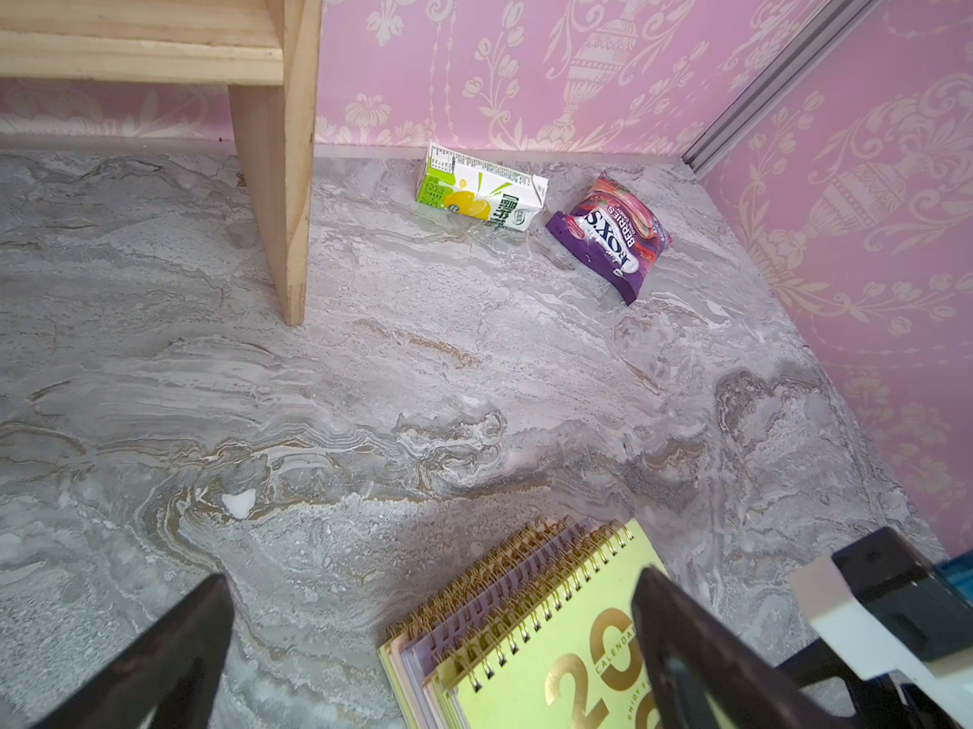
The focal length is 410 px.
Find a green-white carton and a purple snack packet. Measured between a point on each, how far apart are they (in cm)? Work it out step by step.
Green-white carton: pixel (478, 195), depth: about 43.4 cm
Purple snack packet: pixel (610, 237), depth: about 47.6 cm
Offset in the image plane: about 16.1 cm
Depth offset = 47.6 - 43.4 = 4.2 cm
Total distance = sqrt(offset in the image plane^2 + depth offset^2) = sqrt(16.1^2 + 4.2^2) = 16.6 cm
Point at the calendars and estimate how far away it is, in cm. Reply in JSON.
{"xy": [534, 668], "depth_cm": 20.9}
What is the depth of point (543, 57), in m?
0.47
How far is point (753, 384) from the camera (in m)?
0.50
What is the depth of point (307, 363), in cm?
34.0
